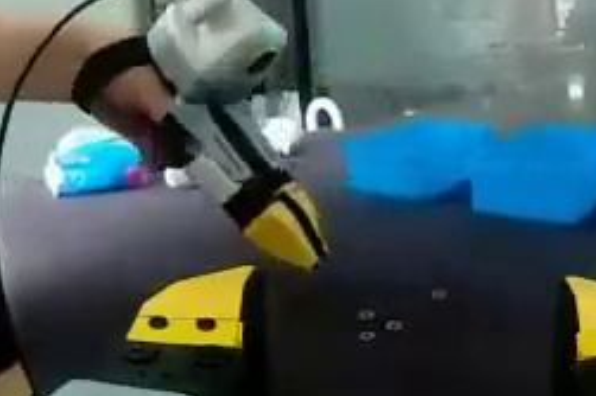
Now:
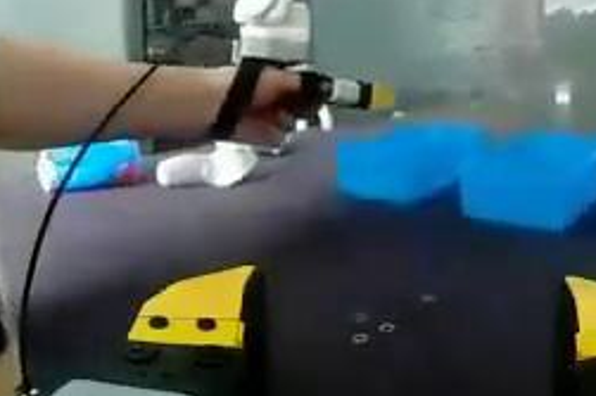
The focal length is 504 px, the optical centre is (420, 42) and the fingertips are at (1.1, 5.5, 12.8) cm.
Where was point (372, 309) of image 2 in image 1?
[380, 306]
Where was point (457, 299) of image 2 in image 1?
[465, 295]
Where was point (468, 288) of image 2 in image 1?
[478, 283]
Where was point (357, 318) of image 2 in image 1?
[364, 316]
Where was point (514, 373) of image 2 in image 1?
[517, 372]
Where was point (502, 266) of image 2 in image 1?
[512, 261]
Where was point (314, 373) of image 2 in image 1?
[317, 372]
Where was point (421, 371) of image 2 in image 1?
[426, 368]
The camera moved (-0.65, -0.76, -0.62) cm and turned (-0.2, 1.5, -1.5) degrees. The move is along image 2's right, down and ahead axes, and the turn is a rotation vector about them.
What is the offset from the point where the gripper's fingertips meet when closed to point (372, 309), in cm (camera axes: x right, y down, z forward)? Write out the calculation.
Match in image 1: (380, 306)
Lens distortion: large, but it mostly cancels out here
Corrected for the turn = (380, 306) rotated by (0.2, -1.5, 1.5) degrees = (360, 303)
Parallax in x = 360 - 372 = -12 px
Pixels from centre = 360 - 420 = -60 px
Depth = (focal length × move right - pixels from centre × move ahead) / parallax = (504 × (-0.65) - (-60) × (-0.62)) / (-12) = (-327.6 - 37.2) / (-12) = -364.8 / (-12) = 30.4 cm
Right of the camera ≈ -3.2 cm
Down from the camera ≈ 18.0 cm
Offset = (right, down, depth) - fingertips = (-3.2, 18.0, 30.4) - (1.1, 5.5, 12.8) = (-4.3, 12.5, 17.6) cm
Between the fingers? no
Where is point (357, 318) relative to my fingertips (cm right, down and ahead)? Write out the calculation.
Match in image 1: (364, 316)
Lens distortion: large, but it mostly cancels out here
Corrected for the turn = (364, 316) rotated by (0.2, -1.5, 1.5) degrees = (344, 313)
Parallax in x = 344 - 357 = -13 px
Pixels from centre = 344 - 420 = -76 px
Depth = (focal length × move right - pixels from centre × move ahead) / parallax = (504 × (-0.65) - (-76) × (-0.62)) / (-13) = (-327.6 - 47.12) / (-13) = -374.72 / (-13) = 28.8 cm
Right of the camera ≈ -4.1 cm
Down from the camera ≈ 17.8 cm
Offset = (right, down, depth) - fingertips = (-4.1, 17.8, 28.8) - (1.1, 5.5, 12.8) = (-5.2, 12.3, 16.0) cm
Between the fingers? no
